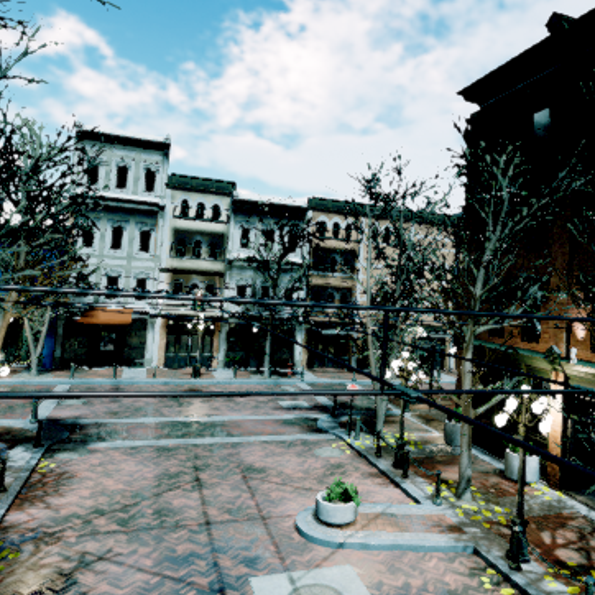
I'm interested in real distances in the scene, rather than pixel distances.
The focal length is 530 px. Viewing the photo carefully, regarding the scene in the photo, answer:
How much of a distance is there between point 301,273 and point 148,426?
16.0 meters

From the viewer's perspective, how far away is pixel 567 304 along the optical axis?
1483 centimetres

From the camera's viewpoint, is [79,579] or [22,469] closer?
[79,579]

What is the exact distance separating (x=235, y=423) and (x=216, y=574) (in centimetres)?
1140

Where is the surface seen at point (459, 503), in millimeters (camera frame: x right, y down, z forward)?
(4393, 5527, 14043)

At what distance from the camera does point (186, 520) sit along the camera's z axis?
13.2m

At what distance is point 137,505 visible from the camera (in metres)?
14.0

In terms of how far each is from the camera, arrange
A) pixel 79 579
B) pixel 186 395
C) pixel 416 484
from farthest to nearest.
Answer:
pixel 416 484
pixel 79 579
pixel 186 395

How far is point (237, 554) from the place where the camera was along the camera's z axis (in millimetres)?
11564

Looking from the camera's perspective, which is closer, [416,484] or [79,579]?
[79,579]

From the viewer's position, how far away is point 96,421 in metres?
21.7

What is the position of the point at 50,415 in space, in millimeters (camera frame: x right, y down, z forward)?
(-9596, 4576, 22433)

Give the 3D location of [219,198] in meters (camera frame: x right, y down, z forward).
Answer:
(-4.97, -6.58, 35.10)

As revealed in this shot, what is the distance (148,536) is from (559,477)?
11243mm

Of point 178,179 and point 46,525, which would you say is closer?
point 46,525

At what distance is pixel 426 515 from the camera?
43.8 ft

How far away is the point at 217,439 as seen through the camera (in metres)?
19.8

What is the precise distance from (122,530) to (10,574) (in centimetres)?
232

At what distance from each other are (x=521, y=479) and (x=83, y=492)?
36.0 ft

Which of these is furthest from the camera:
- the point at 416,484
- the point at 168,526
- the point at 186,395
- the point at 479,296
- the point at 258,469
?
the point at 258,469

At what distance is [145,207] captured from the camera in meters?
33.7

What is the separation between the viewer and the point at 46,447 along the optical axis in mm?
17886

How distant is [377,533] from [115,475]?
7.84m
